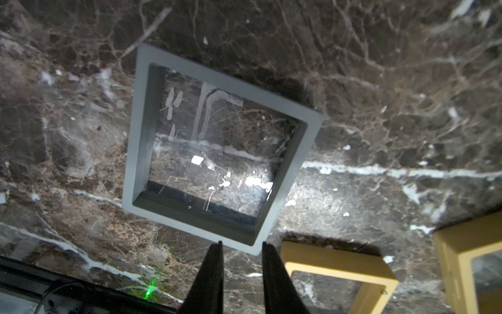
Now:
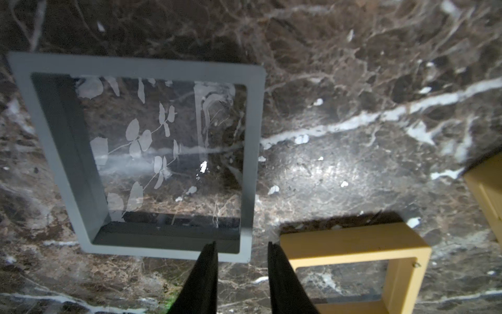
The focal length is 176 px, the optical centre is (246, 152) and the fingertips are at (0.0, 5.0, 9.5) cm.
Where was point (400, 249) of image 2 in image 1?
[376, 276]
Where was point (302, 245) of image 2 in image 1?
[300, 253]
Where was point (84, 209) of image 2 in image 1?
[138, 174]
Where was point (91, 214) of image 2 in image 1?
[139, 180]
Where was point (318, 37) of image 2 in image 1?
[361, 102]
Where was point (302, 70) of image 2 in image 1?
[343, 121]
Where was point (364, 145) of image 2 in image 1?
[370, 189]
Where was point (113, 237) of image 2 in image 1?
[149, 204]
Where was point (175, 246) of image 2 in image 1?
[200, 226]
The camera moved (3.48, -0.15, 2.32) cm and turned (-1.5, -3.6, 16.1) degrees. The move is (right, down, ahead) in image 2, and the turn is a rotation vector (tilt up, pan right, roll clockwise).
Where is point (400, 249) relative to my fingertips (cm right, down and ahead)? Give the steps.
Match in image 1: (376, 276)
Lens distortion: small, but non-square pixels can throw off triangulation
Depth: about 10.6 cm
Right of the camera: about 9.3 cm
Down from the camera: about 5.5 cm
Offset = (right, down, depth) - fingertips = (9.3, 5.5, 10.6) - (0.0, 5.0, 9.5) = (9.3, 0.5, 1.1) cm
Would closing now pinch that exact spot? no
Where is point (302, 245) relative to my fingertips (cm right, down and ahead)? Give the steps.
Match in image 1: (300, 253)
Lens distortion: small
Without the rotation = (300, 253) rotated by (1.5, 3.6, -16.1) degrees = (337, 229)
Disparity in x = 337 - 302 = 35 px
Pixels from centre = 337 - 246 = 91 px
Depth = (focal length * move right - pixels from centre * move ahead) / disparity = (176 * 3.48 - 91 * 2.32) / 35 = (612.48 - 211.12) / 35 = 401.36 / 35 = 11.5 cm
Right of the camera: about 3.7 cm
Down from the camera: about 5.7 cm
Offset = (right, down, depth) - fingertips = (3.7, 5.7, 11.5) - (0.0, 5.0, 9.5) = (3.7, 0.7, 2.0) cm
Would closing now pinch that exact spot? maybe
